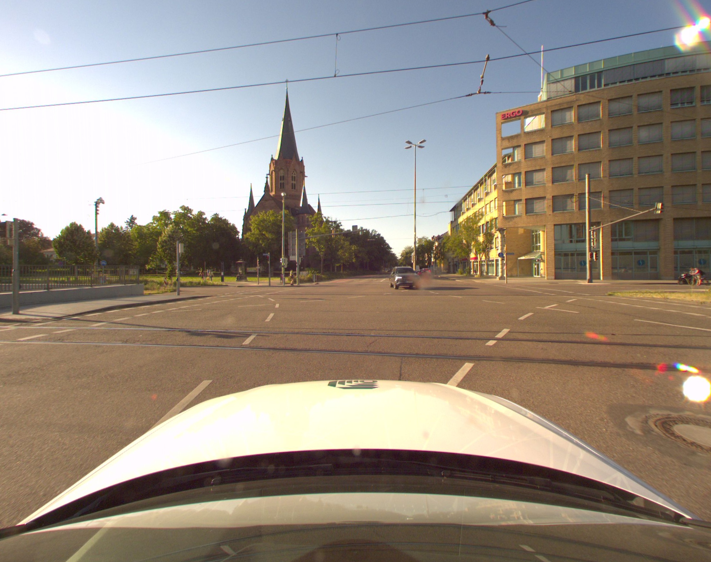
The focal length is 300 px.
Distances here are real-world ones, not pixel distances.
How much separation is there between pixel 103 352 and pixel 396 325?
6.28m

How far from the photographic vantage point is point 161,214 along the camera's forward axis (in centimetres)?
7194

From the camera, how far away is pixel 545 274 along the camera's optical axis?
44.8 meters

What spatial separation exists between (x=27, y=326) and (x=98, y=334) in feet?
11.1

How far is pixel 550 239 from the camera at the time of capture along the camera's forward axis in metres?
37.9

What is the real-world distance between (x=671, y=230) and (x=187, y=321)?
47247mm

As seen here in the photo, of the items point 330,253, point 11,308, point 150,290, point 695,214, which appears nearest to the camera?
point 11,308

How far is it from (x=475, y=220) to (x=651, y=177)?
848 inches

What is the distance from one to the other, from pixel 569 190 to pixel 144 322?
44134mm

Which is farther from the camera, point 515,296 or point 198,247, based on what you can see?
point 198,247

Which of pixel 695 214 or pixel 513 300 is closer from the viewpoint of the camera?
pixel 513 300

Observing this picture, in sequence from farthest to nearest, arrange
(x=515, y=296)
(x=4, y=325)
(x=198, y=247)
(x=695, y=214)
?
(x=198, y=247), (x=695, y=214), (x=515, y=296), (x=4, y=325)

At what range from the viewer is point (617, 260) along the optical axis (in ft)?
119

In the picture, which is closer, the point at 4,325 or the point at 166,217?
the point at 4,325

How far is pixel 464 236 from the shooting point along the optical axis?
2307 inches

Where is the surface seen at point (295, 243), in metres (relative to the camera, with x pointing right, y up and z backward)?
(-7.06, 4.36, -35.18)

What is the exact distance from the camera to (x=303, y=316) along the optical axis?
30.8ft

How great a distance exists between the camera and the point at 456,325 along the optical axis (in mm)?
7956

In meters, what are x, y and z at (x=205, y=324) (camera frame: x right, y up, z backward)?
(-4.25, -1.20, -8.55)

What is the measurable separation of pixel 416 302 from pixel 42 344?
38.0 feet

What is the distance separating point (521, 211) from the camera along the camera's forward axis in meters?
39.4

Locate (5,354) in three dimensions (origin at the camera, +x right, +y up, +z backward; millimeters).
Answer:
(-6659, -1378, -5675)

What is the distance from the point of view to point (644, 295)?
51.7ft
